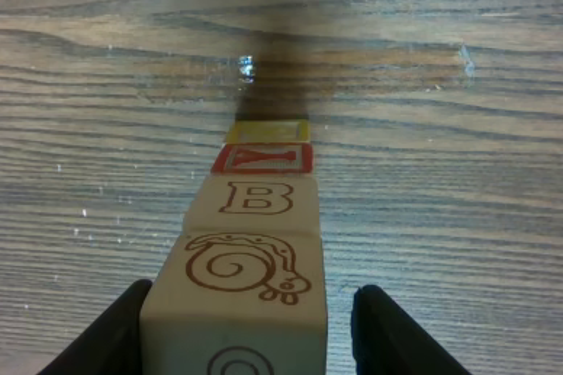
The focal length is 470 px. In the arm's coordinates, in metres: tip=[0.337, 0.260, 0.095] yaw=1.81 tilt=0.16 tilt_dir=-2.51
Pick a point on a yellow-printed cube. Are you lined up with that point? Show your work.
Yellow-printed cube: at (251, 131)
Where the gripper would land: (267, 307)
Gap right in the image ≈ -0.012 m
Gap up in the image ≈ 0.013 m
Image right, in the arm's axes = (cos(yaw), sin(yaw)) = (cos(1.81), sin(1.81)) = (-0.237, 0.972)
Image up, in the arm's axes = (-sin(yaw), cos(yaw)) = (-0.972, -0.237)
Move = gap right × image right + gap up × image up = -0.012 × (-0.237, 0.972) + 0.013 × (-0.972, -0.237) = (-0.010, -0.015) m
New position = tip + move = (0.337, 0.260) + (-0.010, -0.015) = (0.327, 0.245) m
Distance to move = √((-0.010)² + (-0.015)²) = 0.018 m
Lined up (within 0.02 m)? 0.018 < 0.02, so yes
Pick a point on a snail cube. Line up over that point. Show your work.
Snail cube: at (235, 311)
Where the gripper would land: (267, 307)
Gap right in the image ≈ -0.003 m
Gap up in the image ≈ 0.012 m
Image right, in the arm's axes = (cos(yaw), sin(yaw)) = (cos(1.81), sin(1.81)) = (-0.237, 0.972)
Image up, in the arm's axes = (-sin(yaw), cos(yaw)) = (-0.972, -0.237)
Move = gap right × image right + gap up × image up = -0.003 × (-0.237, 0.972) + 0.012 × (-0.972, -0.237) = (-0.011, -0.006) m
New position = tip + move = (0.337, 0.260) + (-0.011, -0.006) = (0.326, 0.254) m
Distance to move = √((-0.011)² + (-0.006)²) = 0.013 m
Lined up to begin with (within 0.02 m)? 0.013 < 0.02, so yes
